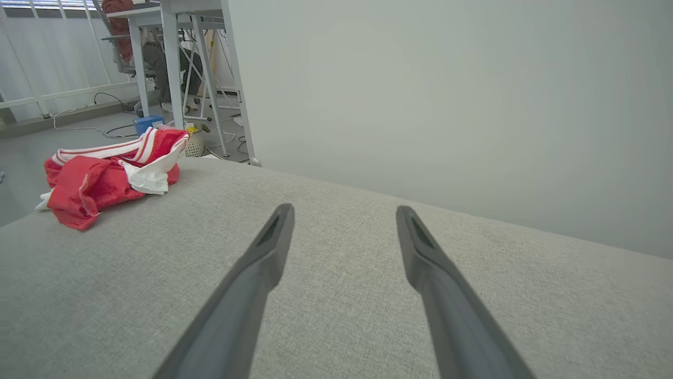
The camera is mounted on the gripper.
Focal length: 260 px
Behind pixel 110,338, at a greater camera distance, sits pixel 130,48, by 167.0 cm.
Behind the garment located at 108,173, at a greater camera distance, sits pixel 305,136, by 32.5 cm.
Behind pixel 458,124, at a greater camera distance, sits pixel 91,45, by 158.8 cm.
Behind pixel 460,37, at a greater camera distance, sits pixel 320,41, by 12.0 cm.
